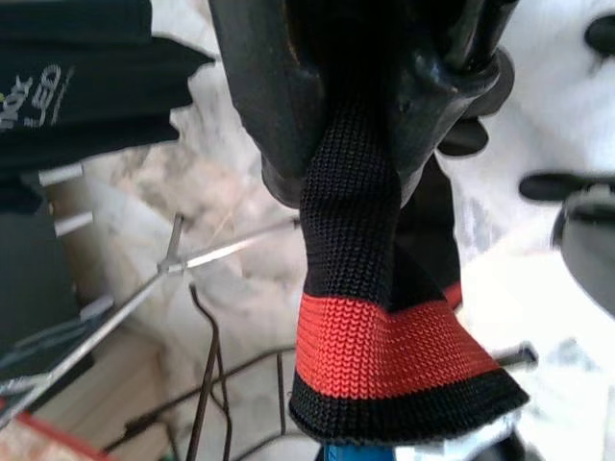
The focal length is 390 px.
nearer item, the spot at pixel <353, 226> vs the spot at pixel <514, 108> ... The spot at pixel <353, 226>.
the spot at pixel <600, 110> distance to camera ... 61.9 cm.
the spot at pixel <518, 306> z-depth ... 77.0 cm.
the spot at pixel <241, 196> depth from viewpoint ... 103.3 cm.
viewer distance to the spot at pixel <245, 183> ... 104.8 cm.
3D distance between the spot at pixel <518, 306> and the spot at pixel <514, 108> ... 38.1 cm.
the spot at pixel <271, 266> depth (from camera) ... 99.5 cm.
